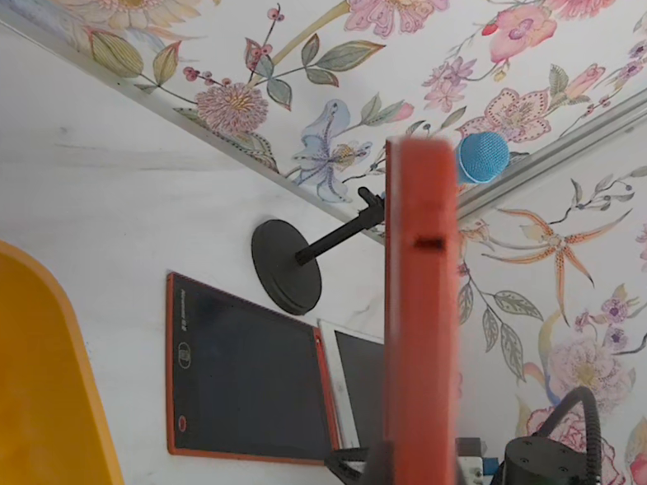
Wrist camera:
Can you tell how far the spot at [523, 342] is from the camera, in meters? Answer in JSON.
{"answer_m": 0.890}
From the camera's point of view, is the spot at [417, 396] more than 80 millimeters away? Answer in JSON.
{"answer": false}
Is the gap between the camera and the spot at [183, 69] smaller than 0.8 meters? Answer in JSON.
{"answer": true}
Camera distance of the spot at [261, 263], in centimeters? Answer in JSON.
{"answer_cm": 63.5}
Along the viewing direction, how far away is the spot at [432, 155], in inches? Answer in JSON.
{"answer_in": 2.5}
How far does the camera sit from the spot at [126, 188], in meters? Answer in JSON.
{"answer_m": 0.525}
